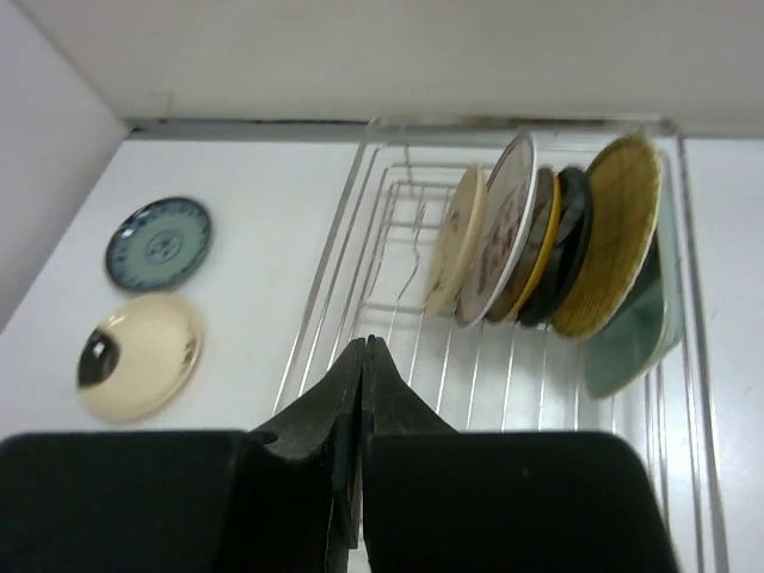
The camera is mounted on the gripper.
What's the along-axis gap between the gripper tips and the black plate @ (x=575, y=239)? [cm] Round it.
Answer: 18 cm or so.
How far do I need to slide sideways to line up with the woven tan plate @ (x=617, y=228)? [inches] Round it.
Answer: It comes to 7 in right.
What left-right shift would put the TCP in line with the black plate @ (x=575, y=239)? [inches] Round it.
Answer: From here, 6 in right.
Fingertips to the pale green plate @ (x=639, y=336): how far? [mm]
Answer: About 249 mm from the pale green plate @ (x=639, y=336).
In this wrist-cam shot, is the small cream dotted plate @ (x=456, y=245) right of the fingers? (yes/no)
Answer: Yes.
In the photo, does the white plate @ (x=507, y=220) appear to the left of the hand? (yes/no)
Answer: No.
